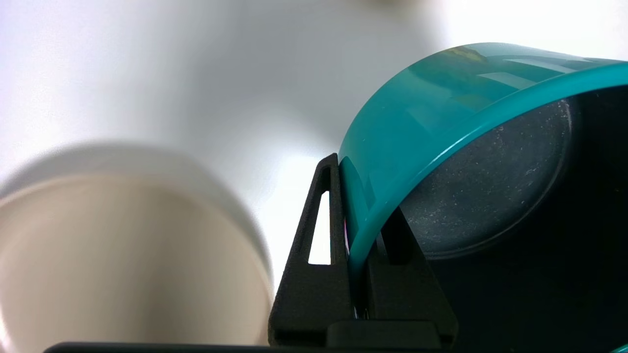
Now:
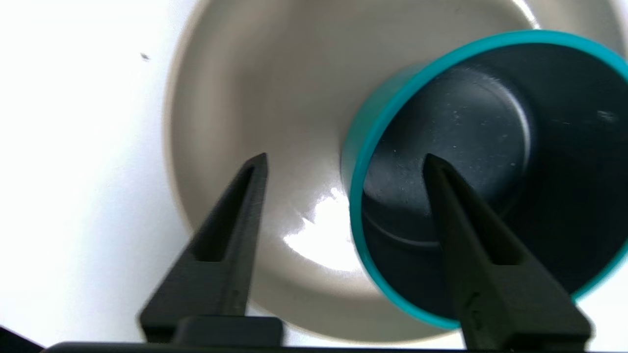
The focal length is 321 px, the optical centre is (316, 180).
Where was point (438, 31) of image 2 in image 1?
[137, 211]
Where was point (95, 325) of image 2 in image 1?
out of view
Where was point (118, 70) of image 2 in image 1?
out of view
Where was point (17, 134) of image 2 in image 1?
out of view
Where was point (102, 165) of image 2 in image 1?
out of view
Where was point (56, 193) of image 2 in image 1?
out of view
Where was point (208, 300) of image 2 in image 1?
on the gripper
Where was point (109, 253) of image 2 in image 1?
out of view
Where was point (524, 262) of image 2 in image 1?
on the gripper
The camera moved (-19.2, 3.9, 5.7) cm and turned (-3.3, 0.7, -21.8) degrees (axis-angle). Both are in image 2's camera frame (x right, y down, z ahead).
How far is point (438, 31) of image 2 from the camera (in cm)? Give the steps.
Match in image 1: (137, 211)
Lens distortion: small
With the camera's turn undone = (137, 211) rotated by (3.3, -0.7, 21.8) degrees = (136, 123)
Parallax in x = 136 - 438 = -302 px
Pixels from centre = 136 - 316 = -180 px
Depth = (focal length * move right - pixels from centre * move ahead) / parallax = (321 * (-19.2) - (-180) * 5.7) / (-302) = (-6163.2 - (-1026)) / (-302) = -5137.2 / (-302) = 17.0 cm
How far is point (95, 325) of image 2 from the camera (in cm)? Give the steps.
Match in image 1: out of view, so can't triangulate
Estimated depth: about 20.4 cm
